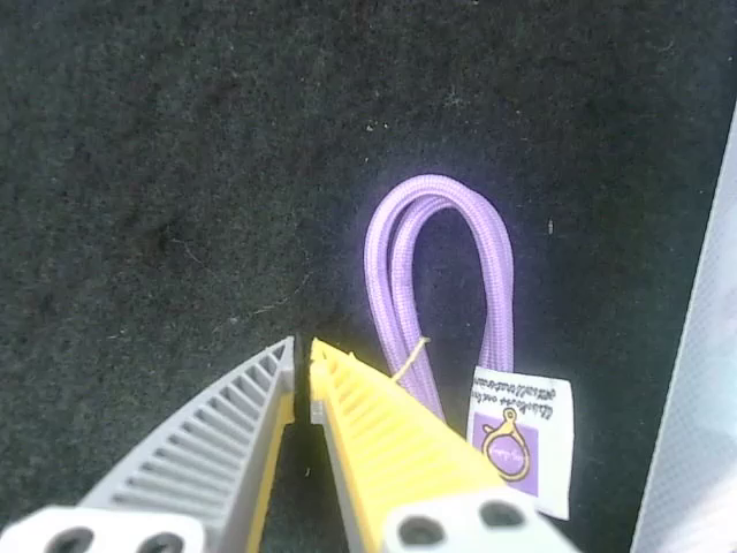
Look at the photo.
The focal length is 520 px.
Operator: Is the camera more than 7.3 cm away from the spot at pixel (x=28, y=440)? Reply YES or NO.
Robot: YES
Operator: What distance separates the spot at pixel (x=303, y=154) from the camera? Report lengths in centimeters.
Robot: approx. 13.9 cm
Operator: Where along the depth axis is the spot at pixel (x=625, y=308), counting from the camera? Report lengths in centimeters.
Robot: approx. 13.9 cm
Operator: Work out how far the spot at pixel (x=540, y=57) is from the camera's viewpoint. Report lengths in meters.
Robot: approx. 0.142 m
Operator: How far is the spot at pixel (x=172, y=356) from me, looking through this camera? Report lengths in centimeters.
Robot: approx. 13.6 cm
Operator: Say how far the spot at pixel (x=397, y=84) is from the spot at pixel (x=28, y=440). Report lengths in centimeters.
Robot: approx. 13.3 cm
